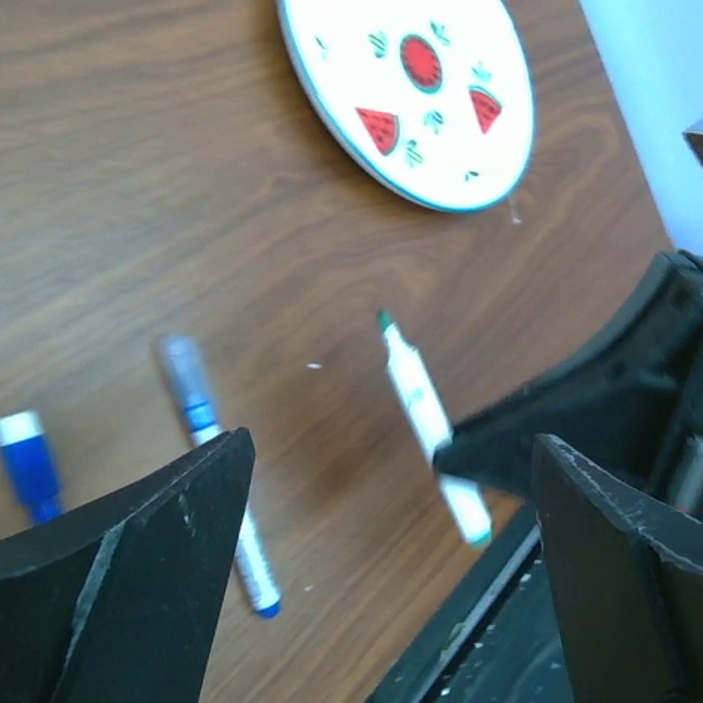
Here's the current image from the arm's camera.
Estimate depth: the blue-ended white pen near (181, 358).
About 254 mm from the camera.
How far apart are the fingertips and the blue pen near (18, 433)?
Something like 151 mm.
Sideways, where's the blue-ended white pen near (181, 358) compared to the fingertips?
About 96 mm to the left.
